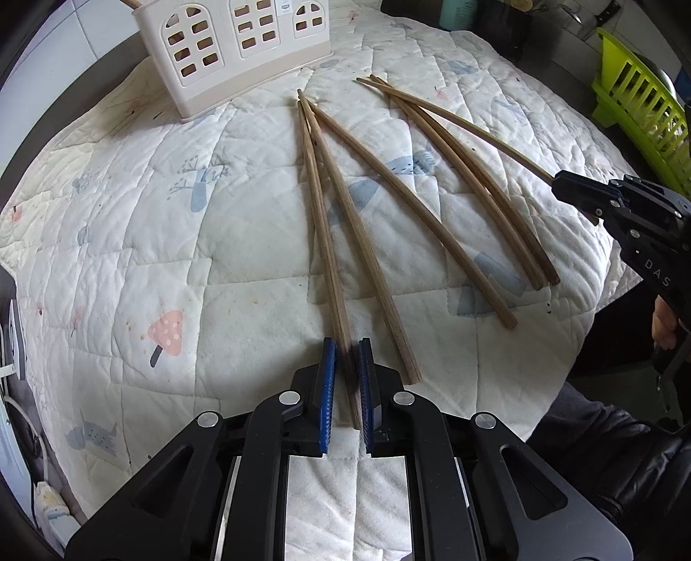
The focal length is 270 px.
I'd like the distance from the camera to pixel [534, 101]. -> 8.3 inches
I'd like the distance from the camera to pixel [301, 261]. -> 5.6 inches
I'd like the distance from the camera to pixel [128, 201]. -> 6.3 inches
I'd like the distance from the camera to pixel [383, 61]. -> 8.8 inches
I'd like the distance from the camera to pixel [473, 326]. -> 5.1 inches
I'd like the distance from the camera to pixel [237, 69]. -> 7.1 inches
